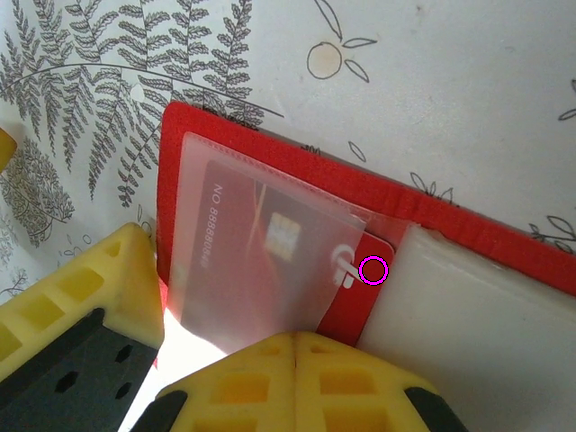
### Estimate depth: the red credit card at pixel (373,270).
Around 78 mm.

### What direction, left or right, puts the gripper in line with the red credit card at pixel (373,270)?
Right.

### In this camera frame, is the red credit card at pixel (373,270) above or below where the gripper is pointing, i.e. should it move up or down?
Up.

